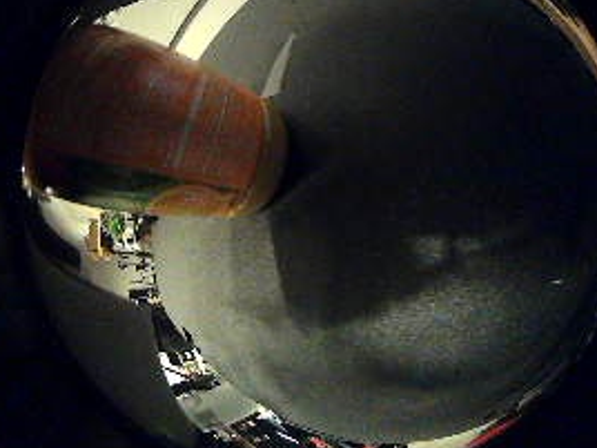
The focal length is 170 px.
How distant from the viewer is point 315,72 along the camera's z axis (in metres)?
0.070

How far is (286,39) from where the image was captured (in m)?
0.087

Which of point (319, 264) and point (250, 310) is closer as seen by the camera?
point (319, 264)

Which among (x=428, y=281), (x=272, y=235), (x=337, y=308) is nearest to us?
(x=428, y=281)

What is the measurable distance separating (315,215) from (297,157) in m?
0.030

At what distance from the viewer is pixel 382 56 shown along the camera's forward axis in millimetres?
46

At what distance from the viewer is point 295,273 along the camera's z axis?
0.082 meters

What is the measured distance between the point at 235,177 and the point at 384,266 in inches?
2.56

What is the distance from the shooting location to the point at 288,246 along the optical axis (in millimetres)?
84

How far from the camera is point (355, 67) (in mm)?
55

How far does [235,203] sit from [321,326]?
6.7cm

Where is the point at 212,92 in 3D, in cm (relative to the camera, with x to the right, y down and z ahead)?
(-3.1, -4.2, 4.4)

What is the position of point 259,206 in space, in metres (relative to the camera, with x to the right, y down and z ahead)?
(-0.019, -0.008, 0.084)

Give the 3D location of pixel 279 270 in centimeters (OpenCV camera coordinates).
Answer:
(-1.0, 2.4, 8.8)

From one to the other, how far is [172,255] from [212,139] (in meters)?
0.233

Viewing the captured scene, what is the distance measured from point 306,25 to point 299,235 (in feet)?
0.511

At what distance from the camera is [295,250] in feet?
0.267

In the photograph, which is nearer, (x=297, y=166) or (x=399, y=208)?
(x=399, y=208)

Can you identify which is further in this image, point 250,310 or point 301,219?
point 250,310

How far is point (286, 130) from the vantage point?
0.080 metres

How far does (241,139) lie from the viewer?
0.058 metres

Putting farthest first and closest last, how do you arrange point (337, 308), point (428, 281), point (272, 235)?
point (272, 235)
point (337, 308)
point (428, 281)

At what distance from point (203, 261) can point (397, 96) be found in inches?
7.06
